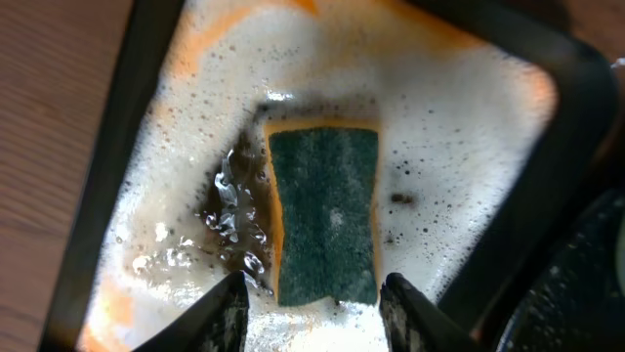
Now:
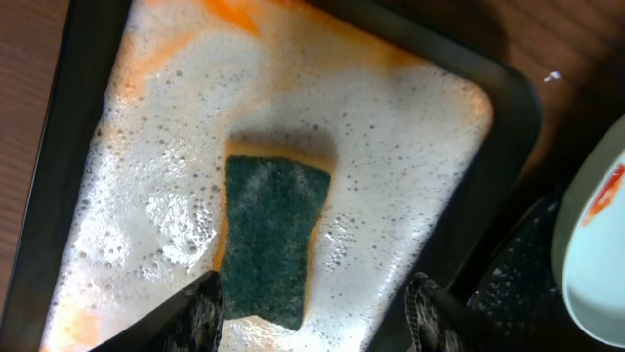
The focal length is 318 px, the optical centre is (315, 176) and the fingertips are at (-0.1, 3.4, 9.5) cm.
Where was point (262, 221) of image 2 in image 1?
[316, 196]
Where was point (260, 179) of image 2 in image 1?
[306, 151]
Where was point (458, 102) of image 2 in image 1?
[520, 87]
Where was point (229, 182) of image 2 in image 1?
[277, 160]
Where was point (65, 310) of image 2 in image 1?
[105, 290]
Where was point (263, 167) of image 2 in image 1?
[307, 138]
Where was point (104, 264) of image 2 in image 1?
[140, 248]
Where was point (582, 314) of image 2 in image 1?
out of view
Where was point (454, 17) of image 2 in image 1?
out of view
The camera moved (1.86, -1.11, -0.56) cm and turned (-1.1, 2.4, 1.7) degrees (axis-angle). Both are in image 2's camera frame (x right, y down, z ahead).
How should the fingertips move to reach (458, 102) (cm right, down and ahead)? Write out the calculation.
In image 1: (520, 87)
Lens distortion: small
Without the rotation = (520, 87) rotated by (1.1, -2.4, -1.7) degrees = (500, 77)
Parallax in x = 500 − 458 = 42 px
Pixels from centre = 500 − 315 = 185 px
Depth = (focal length × move right − pixels from centre × move ahead) / parallax = (318 × 1.86 − 185 × (-0.56)) / 42 = (591.48 − (-103.6)) / 42 = 695.08 / 42 = 16.5 cm
Right of the camera = (x − centre x) × depth / focal length = (458 − 315) × 16.5 / 318 = 7.4 cm
Down from the camera = (y − centre y) × depth / focal length = (102 − 176) × 16.5 / 318 = -3.8 cm
Offset = (right, down, depth) − fingertips = (7.4, -3.8, 16.5) − (-0.1, 3.4, 9.5) = (7.5, -7.2, 7.0) cm
If I closed now, would that point be between the fingertips? no
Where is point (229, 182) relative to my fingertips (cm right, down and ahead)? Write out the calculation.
In image 1: (277, 160)
Lens distortion: small
Without the rotation = (277, 160) rotated by (1.1, -2.4, -1.7) degrees = (263, 155)
Parallax in x = 263 − 229 = 34 px
Pixels from centre = 263 − 315 = -52 px
Depth = (focal length × move right − pixels from centre × move ahead) / parallax = (318 × 1.86 − (-52) × (-0.56)) / 34 = (591.48 − 29.12) / 34 = 562.36 / 34 = 16.5 cm
Right of the camera = (x − centre x) × depth / focal length = (229 − 315) × 16.5 / 318 = -4.5 cm
Down from the camera = (y − centre y) × depth / focal length = (182 − 176) × 16.5 / 318 = 0.3 cm
Offset = (right, down, depth) − fingertips = (-4.5, 0.3, 16.5) − (-0.1, 3.4, 9.5) = (-4.4, -3.1, 7.0) cm
If I closed now, would that point be between the fingertips? no
